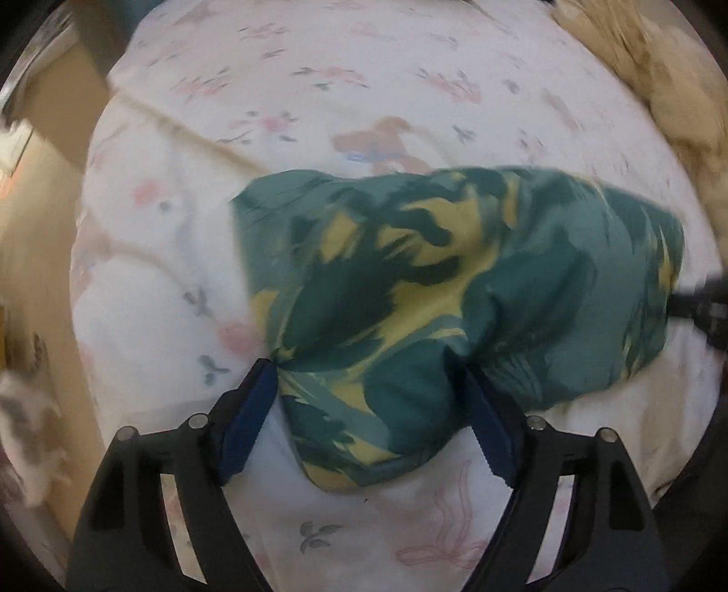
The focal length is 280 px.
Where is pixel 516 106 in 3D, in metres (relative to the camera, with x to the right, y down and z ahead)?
(0.159, -0.196, 0.214)

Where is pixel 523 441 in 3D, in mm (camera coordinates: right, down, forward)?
(47, 44, 65)

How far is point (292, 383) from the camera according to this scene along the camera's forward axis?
0.408 feet

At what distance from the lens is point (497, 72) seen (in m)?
0.228

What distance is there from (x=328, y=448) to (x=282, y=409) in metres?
0.029

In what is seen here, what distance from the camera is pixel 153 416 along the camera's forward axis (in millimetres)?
110

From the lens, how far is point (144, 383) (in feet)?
0.370

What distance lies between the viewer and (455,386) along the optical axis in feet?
0.374

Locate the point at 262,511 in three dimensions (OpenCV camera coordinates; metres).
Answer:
(-0.054, 0.115, 0.107)

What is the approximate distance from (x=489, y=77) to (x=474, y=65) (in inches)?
0.96

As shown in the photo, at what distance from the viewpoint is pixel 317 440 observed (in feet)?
0.384

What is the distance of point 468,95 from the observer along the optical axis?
0.206 meters

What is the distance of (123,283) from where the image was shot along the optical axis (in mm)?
121

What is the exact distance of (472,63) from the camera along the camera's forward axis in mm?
226

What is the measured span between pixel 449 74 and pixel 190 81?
25.6 centimetres
